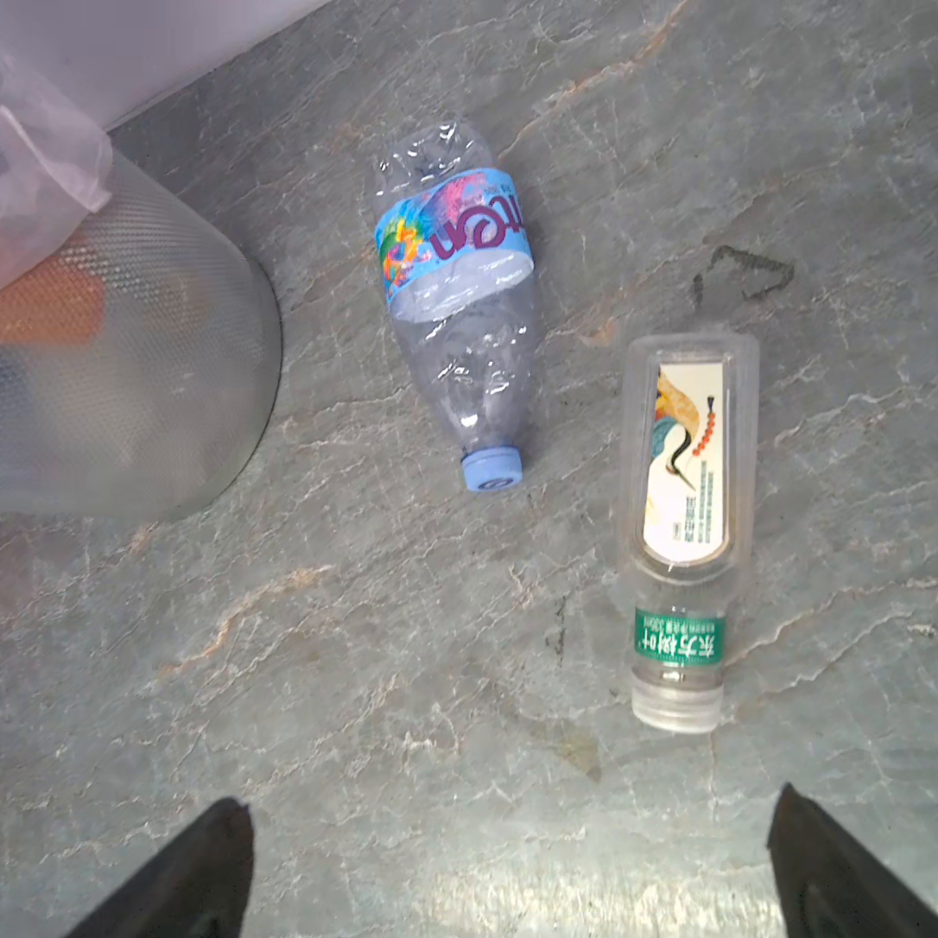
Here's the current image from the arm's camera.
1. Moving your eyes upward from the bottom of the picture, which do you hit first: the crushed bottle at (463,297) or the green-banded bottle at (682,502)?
The green-banded bottle.
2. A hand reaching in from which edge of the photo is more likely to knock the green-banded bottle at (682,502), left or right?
Right.
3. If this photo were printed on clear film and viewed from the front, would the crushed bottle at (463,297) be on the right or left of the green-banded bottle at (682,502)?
Left.
